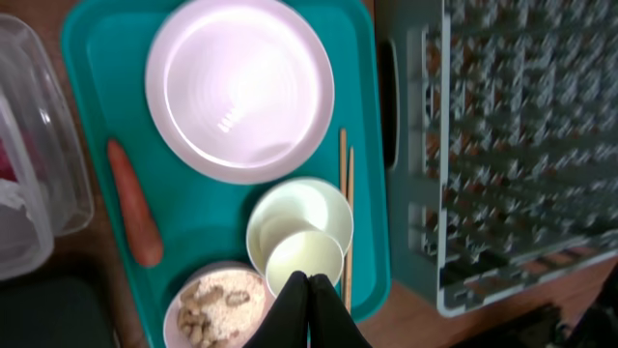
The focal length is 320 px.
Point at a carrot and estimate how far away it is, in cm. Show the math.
Location: (140, 228)
Edge pixels: (116, 141), (151, 266)
Size in pixels = √((151 − 116)² + (266 − 141)²) = 130 px
Actual size ≈ 12.5 cm
Depth = focal length × actual size ÷ size in pixels = 320 × 12.5 ÷ 130 = 30.8 cm
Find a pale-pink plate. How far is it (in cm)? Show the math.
Location: (241, 82)
Edge pixels: (146, 91), (333, 91)
Size in pixels = 333 − 146 = 187 px
Actual size ≈ 18.5 cm
Depth = focal length × actual size ÷ size in pixels = 320 × 18.5 ÷ 187 = 31.7 cm
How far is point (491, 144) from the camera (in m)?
0.442
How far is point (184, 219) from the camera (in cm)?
33.4
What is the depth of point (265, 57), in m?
0.322
